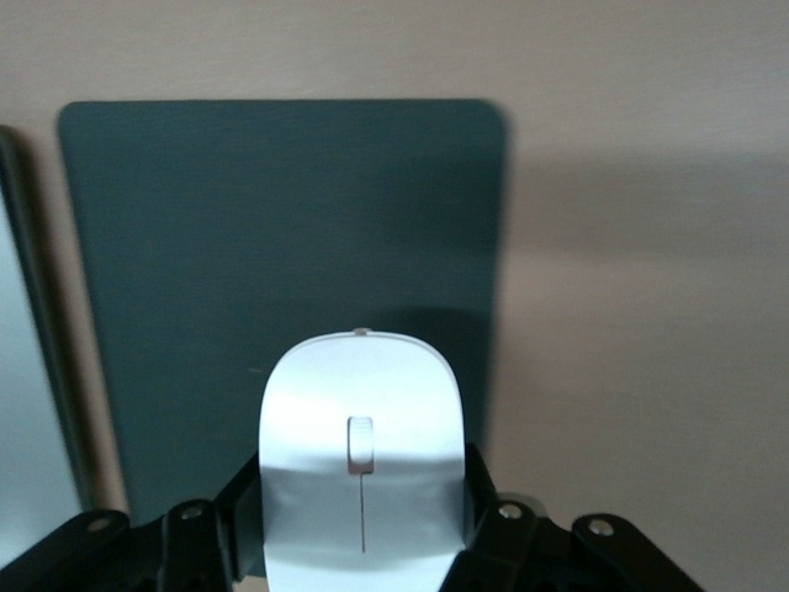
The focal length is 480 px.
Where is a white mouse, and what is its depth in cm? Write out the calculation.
Pixel: (360, 464)
Edges: (260, 460), (464, 460)
Size in pixels = 464 - 260 = 204 px
Physical size: about 5.4 cm
Distance = focal length * physical size / size in pixels = 480 * 5.4 / 204 = 12.7 cm
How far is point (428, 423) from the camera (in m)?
0.123
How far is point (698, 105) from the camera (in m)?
0.143
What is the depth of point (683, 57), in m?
0.140
